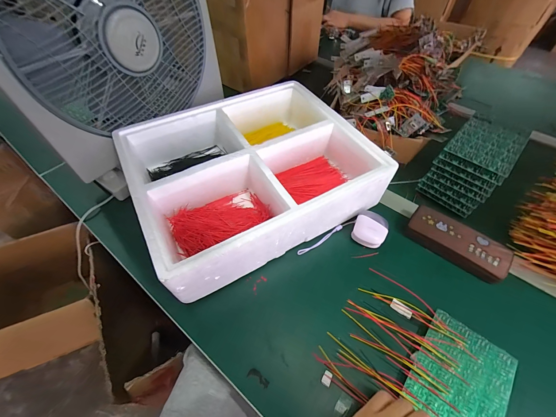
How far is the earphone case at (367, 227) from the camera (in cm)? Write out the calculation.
Edges: (354, 221), (386, 237)
True size ≈ 6.2 cm
Apparent size = √((386 - 354)² + (237 - 221)²) = 36 px
Focal length ≈ 250 px
Depth = focal length × true size / apparent size = 250 × 6.2 / 36 = 43.1 cm
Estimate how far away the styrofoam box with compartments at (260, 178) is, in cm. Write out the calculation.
Edges: (145, 245), (396, 162)
True size ≈ 49.2 cm
Apparent size = √((396 - 145)² + (245 - 162)²) = 264 px
Depth = focal length × true size / apparent size = 250 × 49.2 / 264 = 46.6 cm
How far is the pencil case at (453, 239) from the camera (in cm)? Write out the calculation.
Edges: (409, 219), (509, 272)
True size ≈ 18.9 cm
Apparent size = √((509 - 409)² + (272 - 219)²) = 113 px
Depth = focal length × true size / apparent size = 250 × 18.9 / 113 = 41.8 cm
